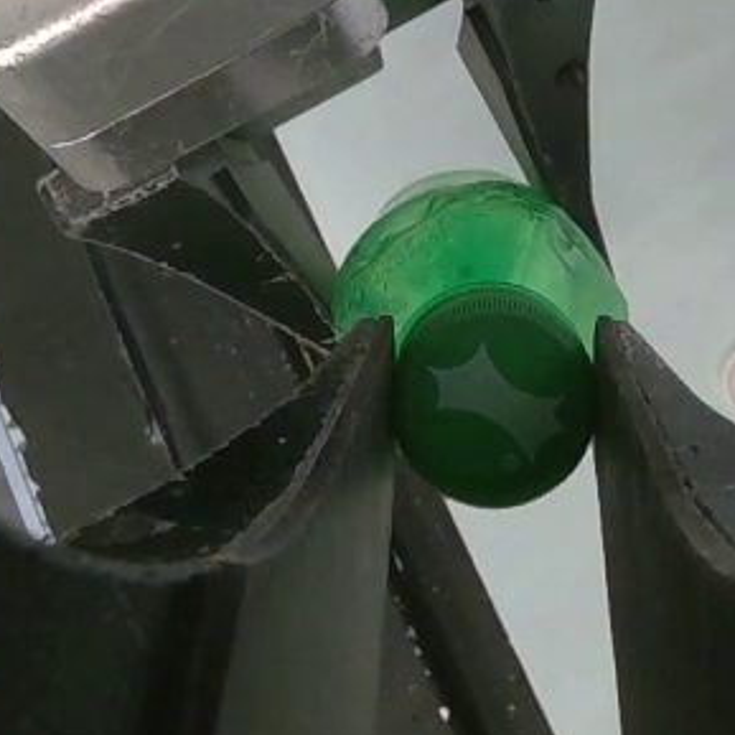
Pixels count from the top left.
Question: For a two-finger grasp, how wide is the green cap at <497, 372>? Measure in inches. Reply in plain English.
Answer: The green cap at <497, 372> measures 0.8 in across.

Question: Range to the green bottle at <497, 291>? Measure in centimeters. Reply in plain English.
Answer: From the viewpoint of this photo, the green bottle at <497, 291> is 14.3 cm away.

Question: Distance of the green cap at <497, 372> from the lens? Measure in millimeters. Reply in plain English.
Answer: The green cap at <497, 372> lies at roughly 140 mm from the camera.

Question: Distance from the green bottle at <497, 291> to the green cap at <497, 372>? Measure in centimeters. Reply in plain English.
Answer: In the real scene, the green cap at <497, 372> and the green bottle at <497, 291> are separated by 1.2 cm, point to point.

